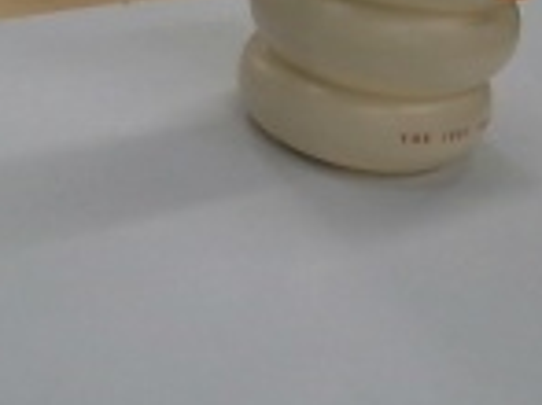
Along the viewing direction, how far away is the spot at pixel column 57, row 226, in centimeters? 25.8
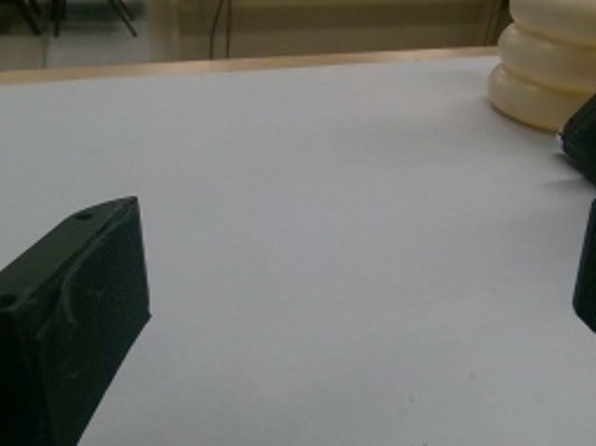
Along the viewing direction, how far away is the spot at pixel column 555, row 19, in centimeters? 34.3
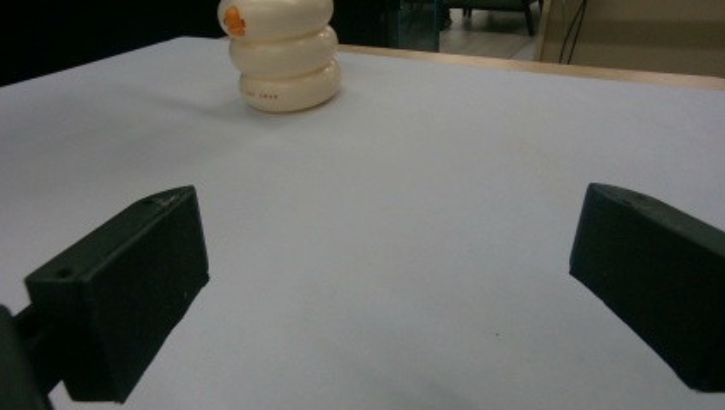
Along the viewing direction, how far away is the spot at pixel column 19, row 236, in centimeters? 23.6
